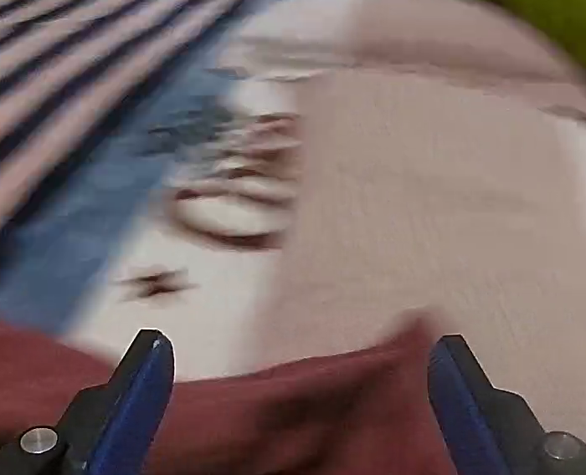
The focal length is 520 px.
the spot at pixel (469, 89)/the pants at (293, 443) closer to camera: the pants at (293, 443)
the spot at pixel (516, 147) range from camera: 42.0cm
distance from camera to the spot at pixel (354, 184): 36.9cm
